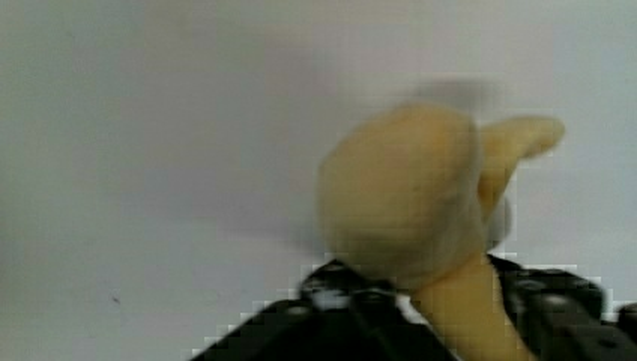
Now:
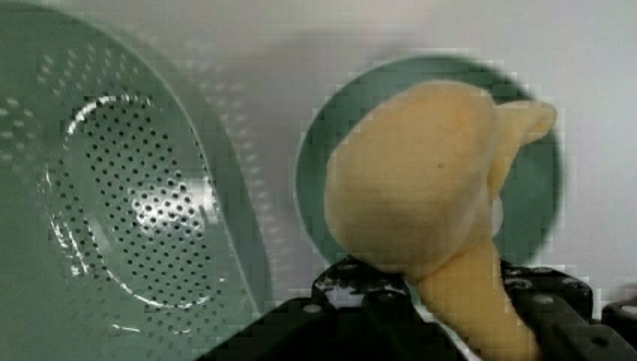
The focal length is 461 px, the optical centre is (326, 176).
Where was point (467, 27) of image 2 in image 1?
out of view
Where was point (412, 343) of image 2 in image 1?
on the gripper
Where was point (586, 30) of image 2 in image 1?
out of view
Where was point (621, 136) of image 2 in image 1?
out of view
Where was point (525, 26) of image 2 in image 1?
out of view
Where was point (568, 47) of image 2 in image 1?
out of view
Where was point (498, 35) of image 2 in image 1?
out of view
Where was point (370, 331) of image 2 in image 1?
on the gripper
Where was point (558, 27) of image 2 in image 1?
out of view
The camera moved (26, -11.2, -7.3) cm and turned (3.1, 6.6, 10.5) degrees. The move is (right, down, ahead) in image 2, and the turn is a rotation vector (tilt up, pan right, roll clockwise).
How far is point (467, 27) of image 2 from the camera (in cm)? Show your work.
Same point in image 1: out of view, so can't triangulate
Estimated depth: about 30.4 cm
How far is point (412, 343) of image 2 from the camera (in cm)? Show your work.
Same point in image 1: it moves with the camera, so can't triangulate
Estimated depth: about 8.5 cm
